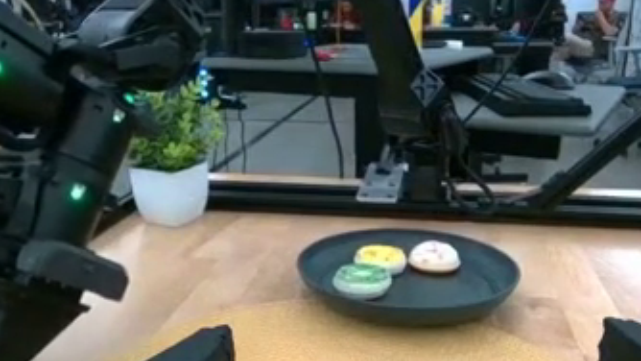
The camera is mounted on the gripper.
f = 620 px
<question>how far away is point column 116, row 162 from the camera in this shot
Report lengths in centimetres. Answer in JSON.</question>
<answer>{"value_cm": 42.8}</answer>
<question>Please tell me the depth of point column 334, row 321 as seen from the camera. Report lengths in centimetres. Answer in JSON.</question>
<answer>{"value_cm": 50.2}</answer>
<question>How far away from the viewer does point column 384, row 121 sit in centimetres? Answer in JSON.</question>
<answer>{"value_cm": 74.8}</answer>
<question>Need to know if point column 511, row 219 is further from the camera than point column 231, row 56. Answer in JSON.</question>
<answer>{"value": false}</answer>
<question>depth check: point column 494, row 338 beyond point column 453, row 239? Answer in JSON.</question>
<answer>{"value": false}</answer>
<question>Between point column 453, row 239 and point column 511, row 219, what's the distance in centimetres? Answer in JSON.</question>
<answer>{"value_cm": 15.7}</answer>
